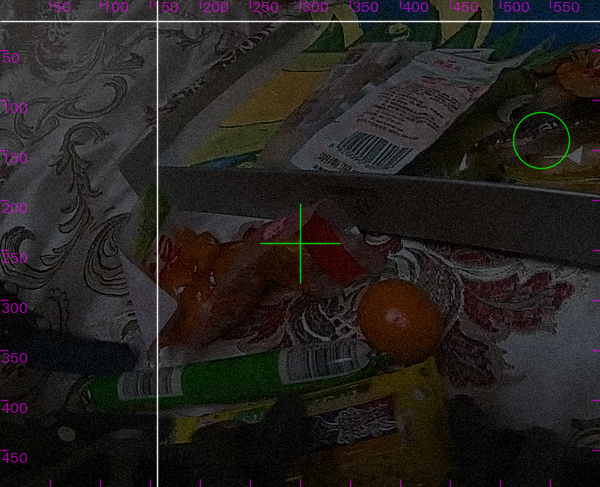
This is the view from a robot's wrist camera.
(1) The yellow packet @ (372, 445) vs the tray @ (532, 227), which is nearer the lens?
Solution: the yellow packet
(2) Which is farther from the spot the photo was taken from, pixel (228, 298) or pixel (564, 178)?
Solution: pixel (228, 298)
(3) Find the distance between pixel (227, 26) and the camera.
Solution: 51.5 cm
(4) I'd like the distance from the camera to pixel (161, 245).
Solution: 22.9 cm
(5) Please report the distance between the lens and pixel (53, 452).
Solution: 14.4 cm
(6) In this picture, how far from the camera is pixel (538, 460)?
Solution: 7.3 cm
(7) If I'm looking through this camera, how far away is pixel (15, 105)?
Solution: 46.1 cm
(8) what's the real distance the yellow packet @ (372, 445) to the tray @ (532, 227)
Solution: 9.7 cm
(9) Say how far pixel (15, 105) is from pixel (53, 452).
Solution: 45.4 cm
